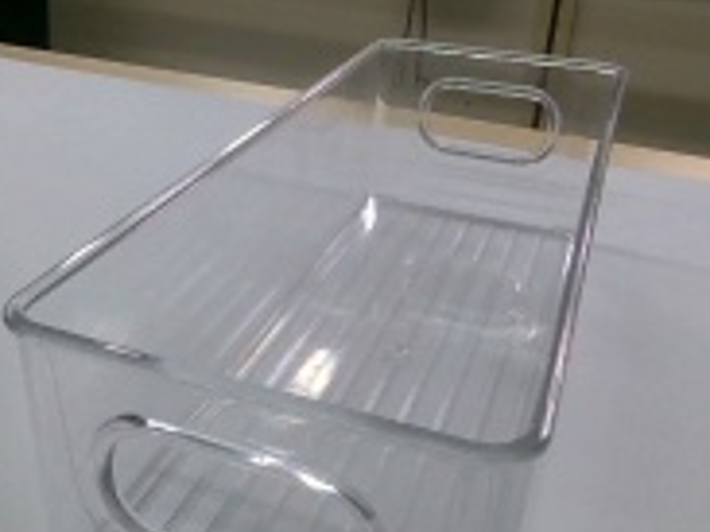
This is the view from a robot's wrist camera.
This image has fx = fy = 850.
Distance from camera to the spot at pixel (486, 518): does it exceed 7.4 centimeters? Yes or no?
yes

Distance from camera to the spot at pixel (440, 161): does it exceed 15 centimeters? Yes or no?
yes

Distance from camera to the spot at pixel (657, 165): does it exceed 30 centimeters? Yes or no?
yes

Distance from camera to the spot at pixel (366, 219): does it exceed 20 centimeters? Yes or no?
yes

